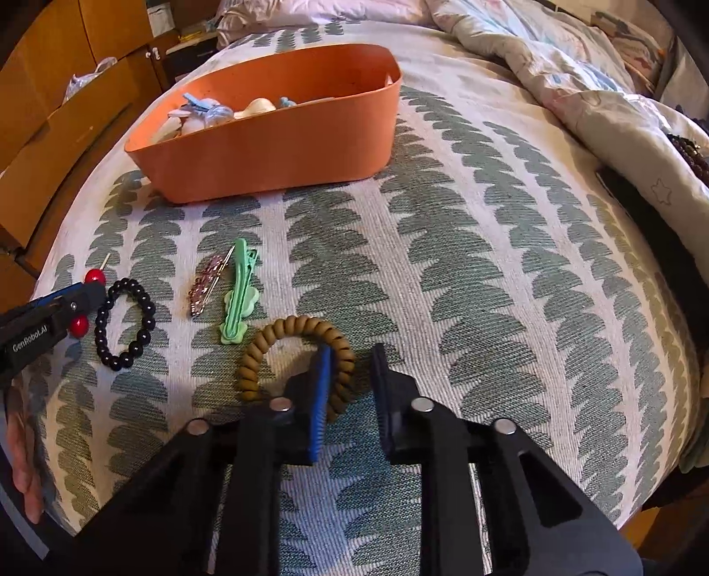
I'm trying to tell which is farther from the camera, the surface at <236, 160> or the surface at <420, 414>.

the surface at <236, 160>

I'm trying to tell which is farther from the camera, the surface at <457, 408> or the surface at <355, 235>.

the surface at <355, 235>

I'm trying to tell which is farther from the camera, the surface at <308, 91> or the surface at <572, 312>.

the surface at <308, 91>

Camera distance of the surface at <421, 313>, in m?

0.129 meters

